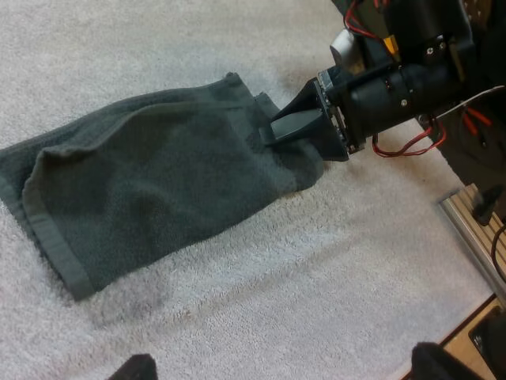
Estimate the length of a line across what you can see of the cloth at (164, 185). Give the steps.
Real size ≈ 12.8 cm
Endpoints: (123, 100), (192, 243)
Size in the image = √((192 - 123)² + (243 - 100)²) = 159 px
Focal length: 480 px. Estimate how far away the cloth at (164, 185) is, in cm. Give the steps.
Depth = focal length · real size / size in the image = 480 · 12.8 / 159 = 38.6 cm
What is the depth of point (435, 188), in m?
0.585
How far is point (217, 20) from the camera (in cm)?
51.0
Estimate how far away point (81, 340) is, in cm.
29.8
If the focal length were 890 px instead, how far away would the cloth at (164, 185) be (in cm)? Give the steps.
Depth = focal length · real size / size in the image = 890 · 12.8 / 159 = 71.6 cm
